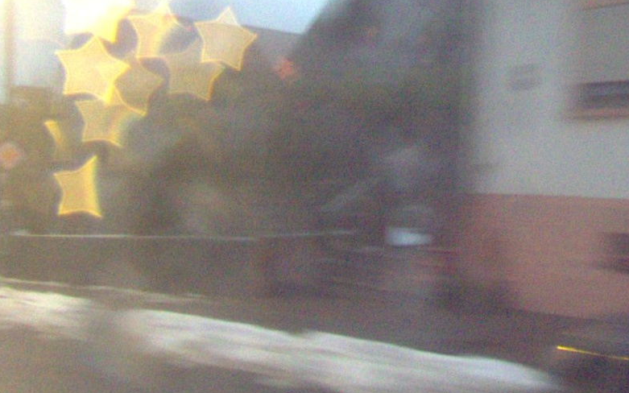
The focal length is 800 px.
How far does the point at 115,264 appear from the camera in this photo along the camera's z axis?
14.6m

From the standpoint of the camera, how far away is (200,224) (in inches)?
594

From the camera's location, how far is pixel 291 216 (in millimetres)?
13638

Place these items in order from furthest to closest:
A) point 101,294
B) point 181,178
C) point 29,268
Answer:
point 29,268, point 181,178, point 101,294

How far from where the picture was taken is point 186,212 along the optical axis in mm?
15460

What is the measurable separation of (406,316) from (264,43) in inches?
1439

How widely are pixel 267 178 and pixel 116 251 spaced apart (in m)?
2.95

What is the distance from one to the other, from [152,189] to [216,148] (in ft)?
6.66

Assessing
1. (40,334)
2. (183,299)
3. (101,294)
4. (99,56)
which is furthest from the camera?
(99,56)

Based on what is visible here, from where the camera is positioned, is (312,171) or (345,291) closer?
(345,291)

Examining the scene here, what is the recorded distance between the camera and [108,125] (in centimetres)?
1588

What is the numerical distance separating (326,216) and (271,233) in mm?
978

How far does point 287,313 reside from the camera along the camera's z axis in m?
10.3

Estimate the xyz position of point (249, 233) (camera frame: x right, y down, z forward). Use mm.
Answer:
(-1037, 606, 13932)

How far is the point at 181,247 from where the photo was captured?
13023 millimetres

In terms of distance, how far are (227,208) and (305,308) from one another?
407cm

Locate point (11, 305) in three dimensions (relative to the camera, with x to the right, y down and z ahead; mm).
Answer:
(-4481, 1601, 13251)

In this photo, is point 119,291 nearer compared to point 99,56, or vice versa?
point 119,291

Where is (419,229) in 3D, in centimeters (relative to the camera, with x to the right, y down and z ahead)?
(179, 55, 1355)

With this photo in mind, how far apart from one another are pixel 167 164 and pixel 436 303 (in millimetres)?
6768

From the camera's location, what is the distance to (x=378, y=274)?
36.0 feet

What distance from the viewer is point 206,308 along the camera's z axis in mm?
11518

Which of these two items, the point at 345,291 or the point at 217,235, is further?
the point at 217,235
